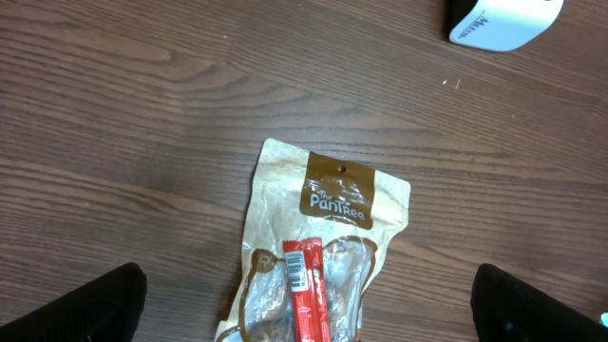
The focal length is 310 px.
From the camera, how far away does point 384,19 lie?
12.69 inches

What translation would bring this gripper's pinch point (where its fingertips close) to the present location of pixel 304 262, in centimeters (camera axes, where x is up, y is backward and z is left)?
(-4.3, -16.8, 0.0)

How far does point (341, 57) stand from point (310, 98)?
0.179ft

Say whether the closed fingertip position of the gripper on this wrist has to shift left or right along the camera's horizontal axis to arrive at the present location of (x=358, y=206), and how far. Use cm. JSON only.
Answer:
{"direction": "right", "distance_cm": 5.0}

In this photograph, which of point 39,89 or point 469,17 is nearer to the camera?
point 39,89

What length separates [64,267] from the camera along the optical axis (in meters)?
0.249

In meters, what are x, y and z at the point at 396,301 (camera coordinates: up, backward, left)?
(-0.131, -0.312, -0.093)

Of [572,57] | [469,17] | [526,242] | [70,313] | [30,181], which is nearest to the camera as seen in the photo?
[70,313]

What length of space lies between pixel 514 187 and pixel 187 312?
366 mm

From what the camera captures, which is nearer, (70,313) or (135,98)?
(70,313)

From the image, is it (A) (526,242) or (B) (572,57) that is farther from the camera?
(B) (572,57)

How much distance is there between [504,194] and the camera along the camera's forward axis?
1.134ft

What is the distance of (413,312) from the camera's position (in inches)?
12.41

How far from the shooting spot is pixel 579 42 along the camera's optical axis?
14.94 inches

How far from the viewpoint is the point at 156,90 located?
27.0 cm

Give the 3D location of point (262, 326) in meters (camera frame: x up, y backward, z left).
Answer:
(-0.130, -0.259, 0.036)

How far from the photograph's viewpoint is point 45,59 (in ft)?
0.828

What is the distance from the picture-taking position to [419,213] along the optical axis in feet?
1.054

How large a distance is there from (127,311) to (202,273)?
0.646 ft

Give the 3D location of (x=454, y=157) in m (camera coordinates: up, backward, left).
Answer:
(0.016, -0.333, -0.162)

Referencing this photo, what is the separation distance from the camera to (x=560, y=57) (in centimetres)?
37.2

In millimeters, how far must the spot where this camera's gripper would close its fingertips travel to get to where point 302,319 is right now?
185

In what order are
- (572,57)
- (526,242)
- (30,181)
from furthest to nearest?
1. (572,57)
2. (526,242)
3. (30,181)

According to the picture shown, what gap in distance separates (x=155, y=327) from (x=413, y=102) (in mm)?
326

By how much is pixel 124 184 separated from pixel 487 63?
39.6 centimetres

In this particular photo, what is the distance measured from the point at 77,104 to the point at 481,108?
1.308ft

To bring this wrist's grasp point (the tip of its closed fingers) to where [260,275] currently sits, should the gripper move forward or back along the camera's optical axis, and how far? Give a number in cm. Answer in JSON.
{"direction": "forward", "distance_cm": 16.9}
